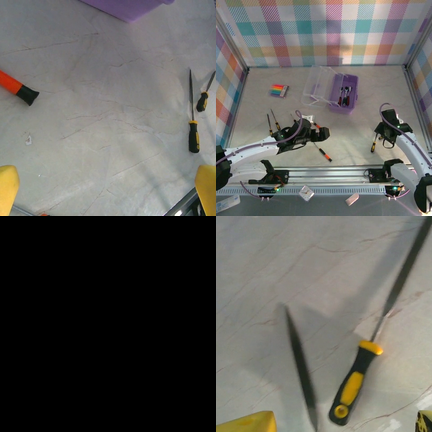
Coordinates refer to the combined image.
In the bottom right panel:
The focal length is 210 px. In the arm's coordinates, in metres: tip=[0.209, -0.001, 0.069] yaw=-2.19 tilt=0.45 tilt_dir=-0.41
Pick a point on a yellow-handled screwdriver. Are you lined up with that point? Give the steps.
Yellow-handled screwdriver: at (353, 387)
Going straight down, the gripper lands at: (351, 395)
Offset right in the picture ≈ 0.002 m
Offset up in the picture ≈ 0.005 m
Picture right, in the arm's axes = (cos(yaw), sin(yaw)) = (cos(-2.19), sin(-2.19)) = (-0.580, -0.814)
Picture up, in the arm's axes = (-sin(yaw), cos(yaw)) = (0.814, -0.580)
Move = offset right × picture right + offset up × picture up = 0.002 × (-0.580, -0.814) + 0.005 × (0.814, -0.580) = (0.003, -0.005) m
Goal = tip + move = (0.209, -0.001) + (0.003, -0.005) = (0.212, -0.006) m
Distance to move = √(0.003² + (-0.005)²) = 0.006 m
Lined up (within 0.02 m)? 0.006 < 0.02, so yes
